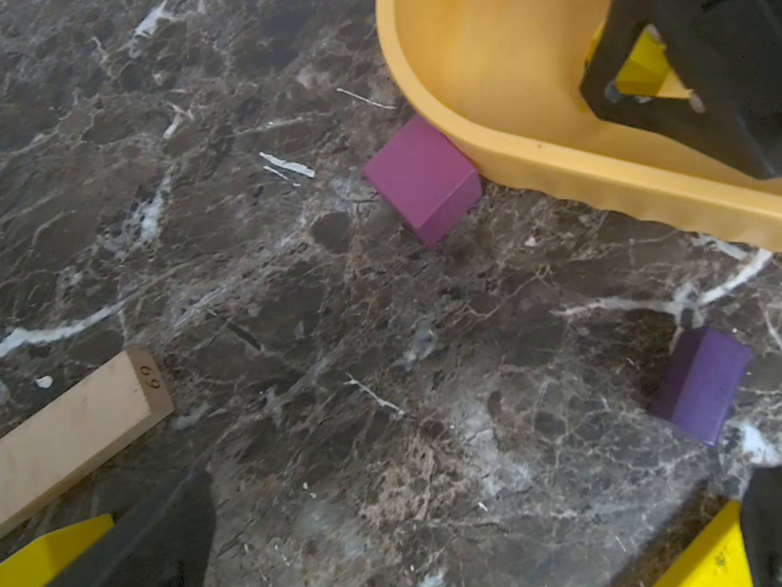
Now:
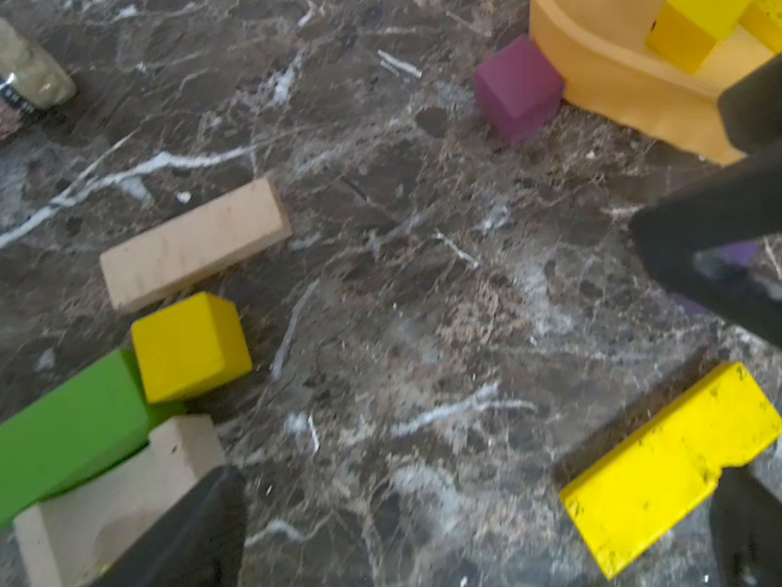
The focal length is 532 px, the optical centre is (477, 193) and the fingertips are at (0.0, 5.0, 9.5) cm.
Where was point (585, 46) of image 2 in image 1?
[470, 141]
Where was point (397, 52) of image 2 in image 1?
[282, 150]
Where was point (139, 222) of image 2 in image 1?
out of view
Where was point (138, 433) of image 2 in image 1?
out of view
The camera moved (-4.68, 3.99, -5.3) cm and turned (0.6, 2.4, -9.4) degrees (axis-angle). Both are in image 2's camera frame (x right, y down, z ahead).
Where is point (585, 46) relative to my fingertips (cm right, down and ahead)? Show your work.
Same point in image 1: (470, 141)
Lens distortion: small
Corrected for the turn = (470, 141) rotated by (-0.6, -2.4, 9.4) degrees = (456, 144)
Parallax in x = 456 - 585 = -129 px
Pixels from centre = 456 - 477 = -21 px
Depth = (focal length * move right - pixels from centre * move ahead) / parallax = (532 * (-4.68) - (-21) * (-5.3)) / (-129) = (-2489.76 - 111.3) / (-129) = -2601.06 / (-129) = 20.2 cm
Right of the camera ≈ 4.1 cm
Down from the camera ≈ -5.2 cm
Offset = (right, down, depth) - fingertips = (4.1, -5.2, 20.2) - (0.0, 5.0, 9.5) = (4.1, -10.2, 10.7) cm
Between the fingers? no
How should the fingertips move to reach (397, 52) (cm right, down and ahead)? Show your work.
Same point in image 1: (282, 150)
Lens distortion: small
Corrected for the turn = (282, 150) rotated by (-0.6, -2.4, 9.4) degrees = (266, 121)
Parallax in x = 266 - 397 = -131 px
Pixels from centre = 266 - 477 = -211 px
Depth = (focal length * move right - pixels from centre * move ahead) / parallax = (532 * (-4.68) - (-211) * (-5.3)) / (-131) = (-2489.76 - 1118.3) / (-131) = -3608.06 / (-131) = 27.5 cm
Right of the camera ≈ -4.2 cm
Down from the camera ≈ -6.9 cm
Offset = (right, down, depth) - fingertips = (-4.2, -6.9, 27.5) - (0.0, 5.0, 9.5) = (-4.2, -11.9, 18.0) cm
Between the fingers? no
